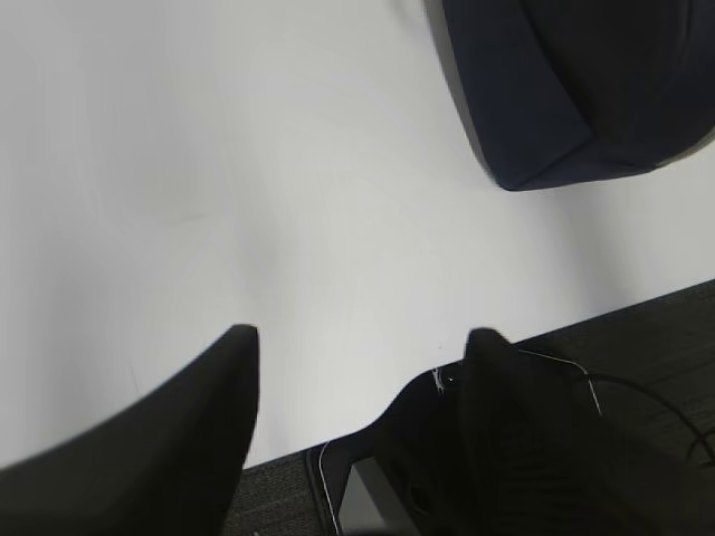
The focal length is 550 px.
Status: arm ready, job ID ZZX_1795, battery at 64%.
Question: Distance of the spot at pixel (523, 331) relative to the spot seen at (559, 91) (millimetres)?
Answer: 172 millimeters.

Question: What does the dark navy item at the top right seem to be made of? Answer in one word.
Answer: Fabric

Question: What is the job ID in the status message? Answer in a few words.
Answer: The job ID is ZZX_1795.

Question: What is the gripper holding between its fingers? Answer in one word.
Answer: Nothing

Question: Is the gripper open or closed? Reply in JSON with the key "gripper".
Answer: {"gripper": "open"}

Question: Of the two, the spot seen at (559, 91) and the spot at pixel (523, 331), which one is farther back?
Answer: The spot at pixel (523, 331).

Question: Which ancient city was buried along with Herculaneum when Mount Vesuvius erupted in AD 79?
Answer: Pompeii was buried along with Herculaneum in that eruption.

